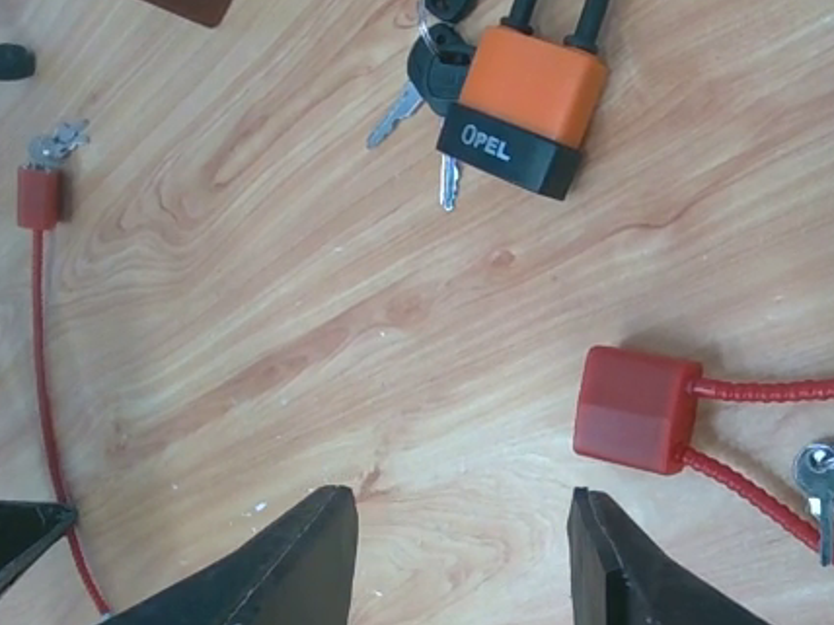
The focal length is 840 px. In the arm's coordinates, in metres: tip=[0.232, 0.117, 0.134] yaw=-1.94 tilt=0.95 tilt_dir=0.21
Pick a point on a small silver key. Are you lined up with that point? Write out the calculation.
Small silver key: pixel (410, 100)
Going straight down, the gripper lands at: (722, 423)
Error right in the image ≈ -0.117 m
Error up in the image ≈ 0.107 m
Image right, in the arm's axes = (cos(yaw), sin(yaw)) = (cos(-1.94), sin(-1.94)) = (-0.361, -0.933)
Image up, in the arm's axes = (-sin(yaw), cos(yaw)) = (0.933, -0.361)
Move = error right × image right + error up × image up = -0.117 × (-0.361, -0.933) + 0.107 × (0.933, -0.361) = (0.142, 0.071) m
Goal = tip + move = (0.232, 0.117) + (0.142, 0.071) = (0.374, 0.188) m
Length of the move = √(0.142² + 0.071²) = 0.159 m
Lined up (within 0.02 m)? 0.159 ≥ 0.02, so no
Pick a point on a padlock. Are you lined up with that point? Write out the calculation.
Padlock: pixel (519, 117)
Going straight down, the gripper lands at: (722, 423)
Error right in the image ≈ -0.055 m
Error up in the image ≈ 0.090 m
Image right, in the arm's axes = (cos(yaw), sin(yaw)) = (cos(-1.94), sin(-1.94)) = (-0.361, -0.933)
Image up, in the arm's axes = (-sin(yaw), cos(yaw)) = (0.933, -0.361)
Move = error right × image right + error up × image up = -0.055 × (-0.361, -0.933) + 0.090 × (0.933, -0.361) = (0.104, 0.019) m
Goal = tip + move = (0.232, 0.117) + (0.104, 0.019) = (0.336, 0.136) m
Length of the move = √(0.104² + 0.019²) = 0.106 m
Lined up (within 0.02 m)? 0.106 ≥ 0.02, so no
